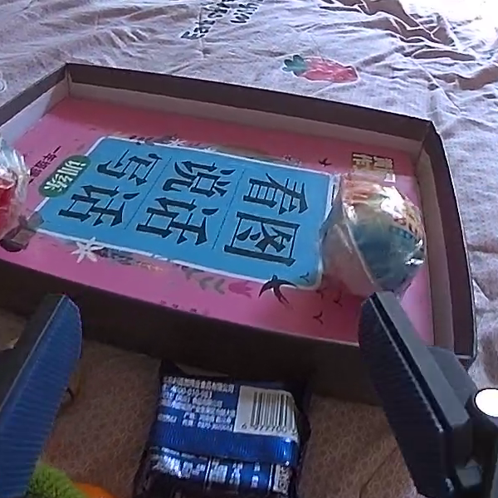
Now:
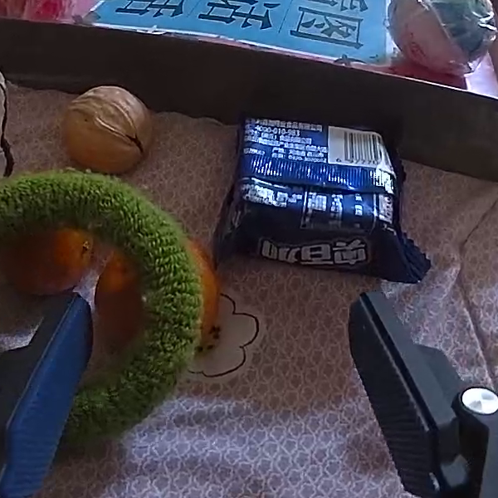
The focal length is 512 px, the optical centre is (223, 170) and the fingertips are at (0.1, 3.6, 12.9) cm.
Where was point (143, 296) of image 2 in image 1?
out of view
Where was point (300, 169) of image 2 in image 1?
[207, 439]
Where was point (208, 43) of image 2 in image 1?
[136, 288]
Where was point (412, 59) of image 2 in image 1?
[338, 286]
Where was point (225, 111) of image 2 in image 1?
[152, 348]
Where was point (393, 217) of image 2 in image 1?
[289, 484]
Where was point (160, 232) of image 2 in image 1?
out of view
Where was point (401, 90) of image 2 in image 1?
[313, 345]
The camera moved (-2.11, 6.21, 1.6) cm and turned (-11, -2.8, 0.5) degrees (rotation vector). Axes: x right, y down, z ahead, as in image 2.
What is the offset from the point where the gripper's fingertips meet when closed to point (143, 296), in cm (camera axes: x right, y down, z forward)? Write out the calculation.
In image 1: out of view, so can't triangulate
Depth by eye ~ 11.6 cm
Right of the camera ~ -1.9 cm
Down from the camera ~ 3.0 cm
From the fingertips = (right, down, depth) - fingertips = (-1.9, 3.0, 11.6) - (0.1, 3.6, 12.9) = (-2.0, -0.6, -1.3) cm
Between the fingers? yes
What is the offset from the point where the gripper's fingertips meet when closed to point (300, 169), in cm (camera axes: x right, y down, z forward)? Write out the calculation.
In image 1: (207, 439)
Lens distortion: too large to triangulate
Depth by eye ~ 16.2 cm
Right of the camera = (x - centre x) * depth / focal length = (300 - 223) * 16.2 / 512 = 2.4 cm
Down from the camera = (y - centre y) * depth / focal length = (169 - 170) * 16.2 / 512 = 0.0 cm
From the fingertips = (right, down, depth) - fingertips = (2.4, 0.0, 16.2) - (0.1, 3.6, 12.9) = (2.3, -3.6, 3.3) cm
Between the fingers? no
